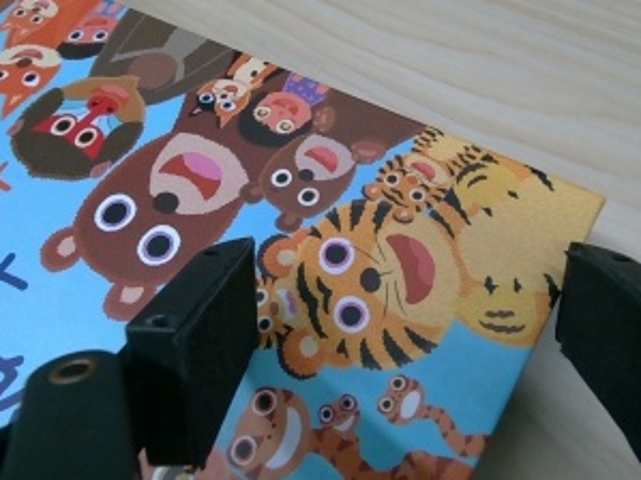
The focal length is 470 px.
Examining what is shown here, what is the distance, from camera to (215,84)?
15.5cm

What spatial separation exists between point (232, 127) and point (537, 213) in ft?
0.290

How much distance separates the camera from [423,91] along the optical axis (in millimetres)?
173

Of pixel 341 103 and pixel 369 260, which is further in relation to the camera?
pixel 341 103

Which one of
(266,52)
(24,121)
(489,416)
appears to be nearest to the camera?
(489,416)

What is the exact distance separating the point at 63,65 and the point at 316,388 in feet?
0.507

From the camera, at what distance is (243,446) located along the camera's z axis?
0.089m

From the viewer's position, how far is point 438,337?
91 mm

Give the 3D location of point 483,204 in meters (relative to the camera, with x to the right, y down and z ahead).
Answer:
(0.038, -0.008, 0.105)

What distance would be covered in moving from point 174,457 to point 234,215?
0.062m

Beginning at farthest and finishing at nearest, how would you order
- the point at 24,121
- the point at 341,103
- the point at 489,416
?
the point at 24,121 → the point at 341,103 → the point at 489,416

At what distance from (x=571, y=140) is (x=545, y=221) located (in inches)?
2.69

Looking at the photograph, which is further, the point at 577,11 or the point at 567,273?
the point at 577,11

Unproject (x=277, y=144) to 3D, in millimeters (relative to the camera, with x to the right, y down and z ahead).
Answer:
(-12, -27, 132)

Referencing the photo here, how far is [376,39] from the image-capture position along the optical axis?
0.191 metres

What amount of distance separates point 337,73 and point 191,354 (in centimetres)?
14.8

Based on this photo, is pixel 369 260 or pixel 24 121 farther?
pixel 24 121

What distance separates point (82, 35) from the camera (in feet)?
0.594

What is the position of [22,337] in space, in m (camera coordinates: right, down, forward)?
(-0.065, 0.021, 0.108)

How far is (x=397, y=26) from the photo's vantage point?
0.192m

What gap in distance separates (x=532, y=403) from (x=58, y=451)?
0.107 m

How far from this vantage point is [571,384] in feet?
0.381

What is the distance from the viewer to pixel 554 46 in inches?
6.68
